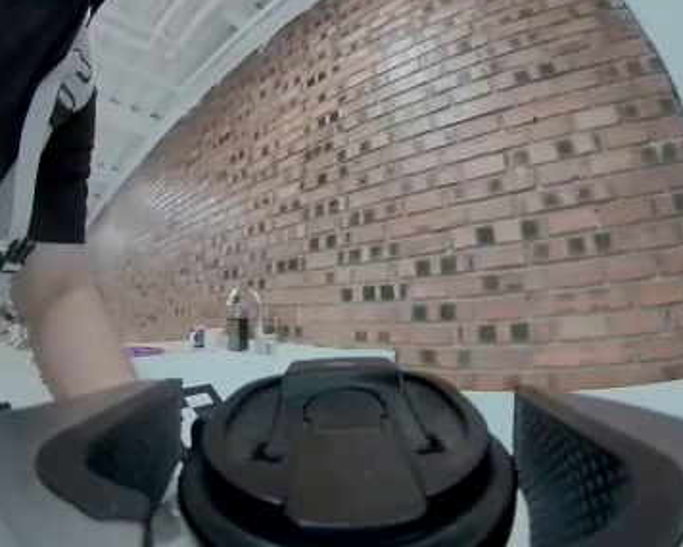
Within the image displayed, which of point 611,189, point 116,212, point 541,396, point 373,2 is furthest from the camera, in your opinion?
point 116,212

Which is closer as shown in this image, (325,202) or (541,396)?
(541,396)

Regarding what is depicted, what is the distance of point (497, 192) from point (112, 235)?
13.111 ft

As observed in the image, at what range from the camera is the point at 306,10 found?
3.824 feet

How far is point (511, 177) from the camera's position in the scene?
2.075ft

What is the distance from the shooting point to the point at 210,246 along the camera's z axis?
1.434 m

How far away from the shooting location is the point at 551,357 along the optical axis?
0.566 metres

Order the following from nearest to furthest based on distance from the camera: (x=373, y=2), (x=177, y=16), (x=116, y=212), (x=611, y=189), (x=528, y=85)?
(x=611, y=189) < (x=528, y=85) < (x=373, y=2) < (x=177, y=16) < (x=116, y=212)

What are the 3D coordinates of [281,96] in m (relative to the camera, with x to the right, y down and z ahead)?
(-0.281, -0.811, 1.192)

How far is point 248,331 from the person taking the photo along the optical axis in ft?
3.690

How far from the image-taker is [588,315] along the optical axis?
1.724ft

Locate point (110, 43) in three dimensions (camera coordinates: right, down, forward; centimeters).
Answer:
(-169.6, -163.7, 140.7)

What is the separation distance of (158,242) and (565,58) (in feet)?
7.856

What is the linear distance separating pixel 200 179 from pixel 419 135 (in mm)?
1355

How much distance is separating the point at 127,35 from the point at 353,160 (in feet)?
6.039

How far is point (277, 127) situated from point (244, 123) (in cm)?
30.3

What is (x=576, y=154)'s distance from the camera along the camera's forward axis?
1.762 ft

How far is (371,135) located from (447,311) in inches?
23.55

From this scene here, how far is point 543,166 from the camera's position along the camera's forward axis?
585 millimetres

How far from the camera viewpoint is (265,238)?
1.156 metres

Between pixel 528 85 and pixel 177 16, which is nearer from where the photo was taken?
pixel 528 85

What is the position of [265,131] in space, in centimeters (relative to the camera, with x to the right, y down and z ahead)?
(-35.2, -65.3, 123.1)

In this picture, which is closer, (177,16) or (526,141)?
(526,141)
